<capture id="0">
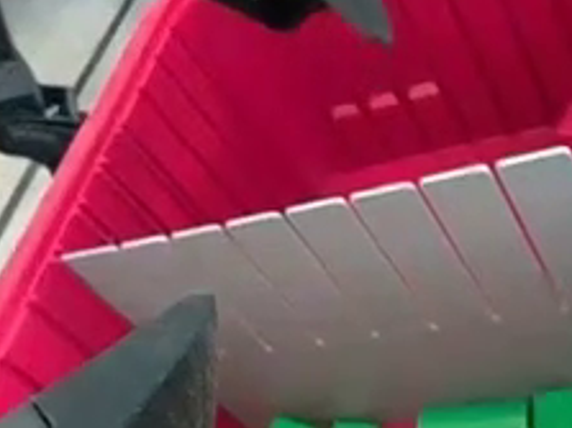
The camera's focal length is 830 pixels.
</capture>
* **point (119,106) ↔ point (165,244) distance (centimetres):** 12.9
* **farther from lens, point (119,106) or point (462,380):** point (119,106)
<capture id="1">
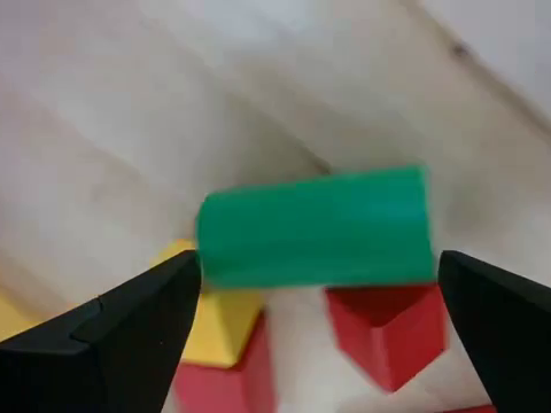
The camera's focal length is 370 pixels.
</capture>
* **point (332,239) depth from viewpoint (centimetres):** 9.4
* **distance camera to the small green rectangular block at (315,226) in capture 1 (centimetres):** 9.5
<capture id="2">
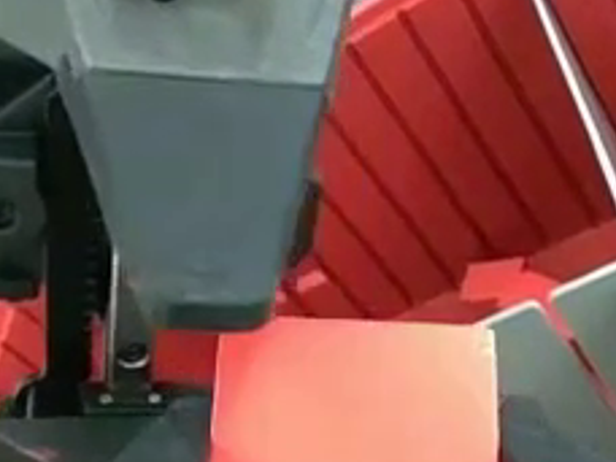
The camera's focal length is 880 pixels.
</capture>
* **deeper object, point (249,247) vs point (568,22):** point (568,22)
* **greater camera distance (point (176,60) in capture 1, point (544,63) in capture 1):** point (176,60) in capture 1
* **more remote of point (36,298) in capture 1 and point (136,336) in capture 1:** point (36,298) in capture 1
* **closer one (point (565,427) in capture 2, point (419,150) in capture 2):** point (565,427) in capture 2
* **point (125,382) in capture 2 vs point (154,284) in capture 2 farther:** point (125,382) in capture 2
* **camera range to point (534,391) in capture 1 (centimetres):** 6.9
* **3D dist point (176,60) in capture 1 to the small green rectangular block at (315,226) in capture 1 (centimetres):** 6.3
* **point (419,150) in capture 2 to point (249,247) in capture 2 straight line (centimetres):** 39.4
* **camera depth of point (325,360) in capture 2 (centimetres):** 10.0
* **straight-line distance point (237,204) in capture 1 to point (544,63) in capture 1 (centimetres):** 8.6
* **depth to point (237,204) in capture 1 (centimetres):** 10.7
